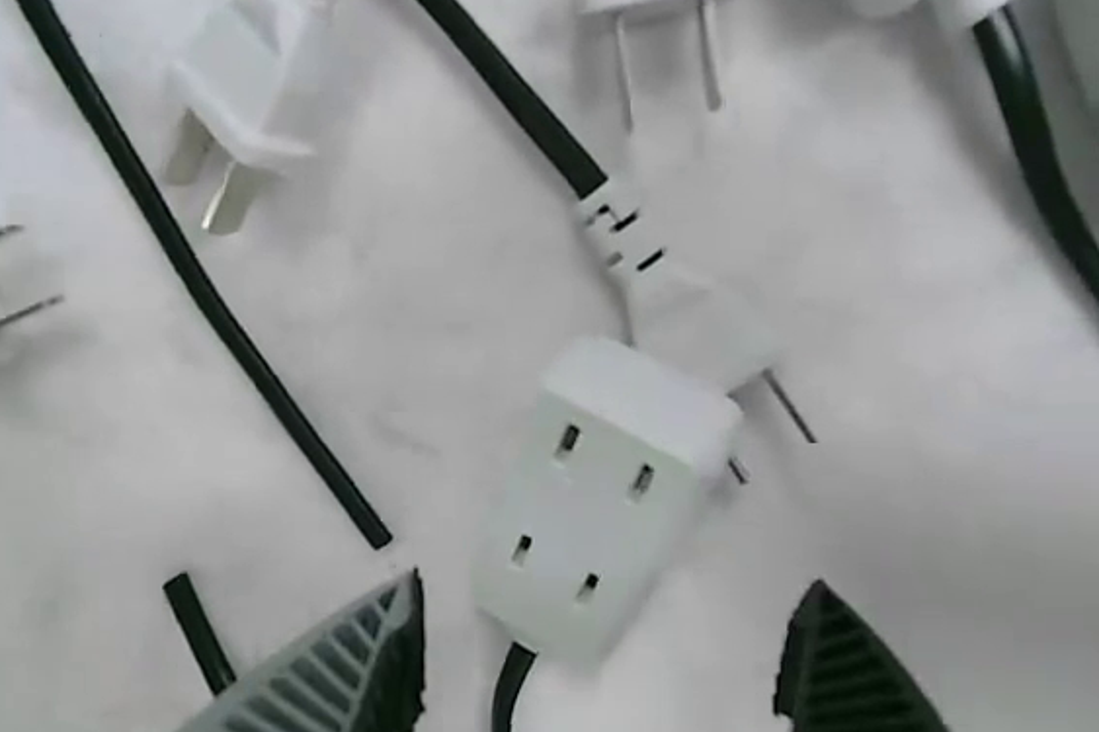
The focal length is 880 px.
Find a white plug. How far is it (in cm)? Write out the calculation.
Location: (250, 73)
Edges: (175, 86), (317, 111)
Apparent size = sqrt((317 - 175)**2 + (111 - 86)**2) = 144 px
Physical size ~ 2.1 cm
Depth = focal length * physical size / apparent size = 880 * 2.1 / 144 = 12.8 cm
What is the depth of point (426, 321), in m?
0.154
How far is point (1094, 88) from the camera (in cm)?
13.1
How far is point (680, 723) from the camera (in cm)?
17.2
